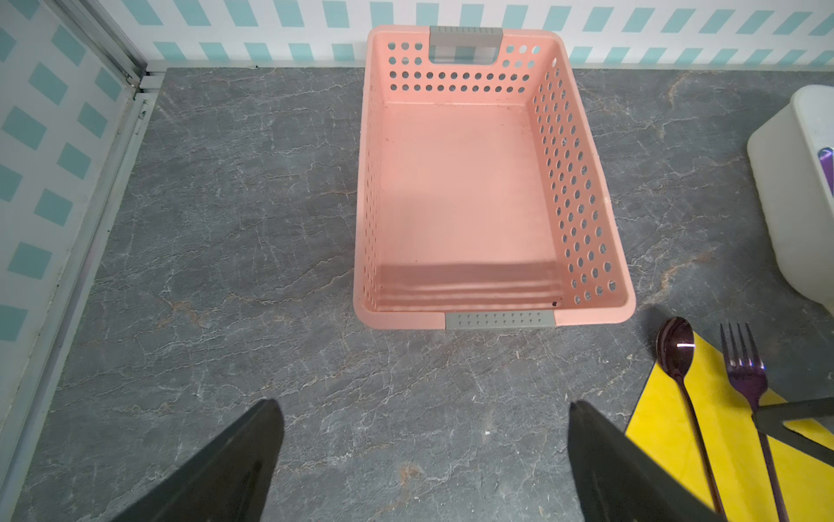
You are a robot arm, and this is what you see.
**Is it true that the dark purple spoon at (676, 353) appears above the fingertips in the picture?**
Yes.

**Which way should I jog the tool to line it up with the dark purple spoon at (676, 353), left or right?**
Right.

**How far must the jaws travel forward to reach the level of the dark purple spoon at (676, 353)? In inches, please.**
Around 5.5in.

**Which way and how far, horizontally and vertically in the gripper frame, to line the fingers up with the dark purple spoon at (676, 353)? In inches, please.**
Right 9.5in; down 4.5in.

